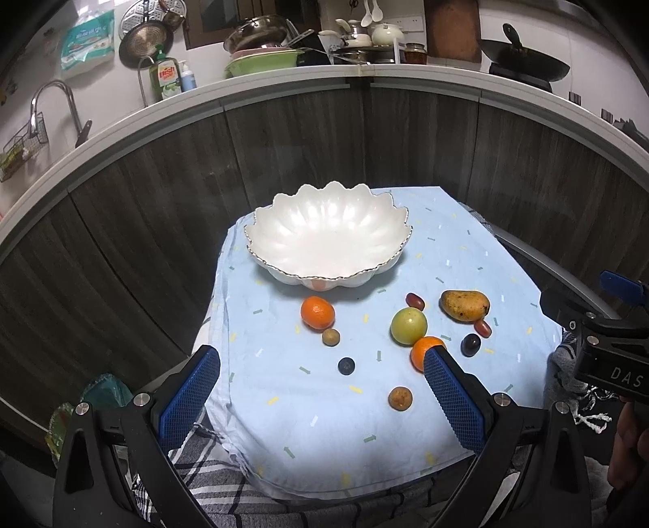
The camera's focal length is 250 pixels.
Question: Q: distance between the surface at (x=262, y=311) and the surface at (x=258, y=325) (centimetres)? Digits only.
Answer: 3

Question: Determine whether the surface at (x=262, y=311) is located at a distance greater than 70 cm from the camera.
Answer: no

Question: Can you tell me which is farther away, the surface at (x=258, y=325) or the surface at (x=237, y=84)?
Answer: surface at (x=237, y=84)

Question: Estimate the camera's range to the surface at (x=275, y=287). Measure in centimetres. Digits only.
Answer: 40

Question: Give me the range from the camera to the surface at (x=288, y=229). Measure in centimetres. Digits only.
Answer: 49

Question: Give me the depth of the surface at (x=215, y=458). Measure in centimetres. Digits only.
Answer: 19

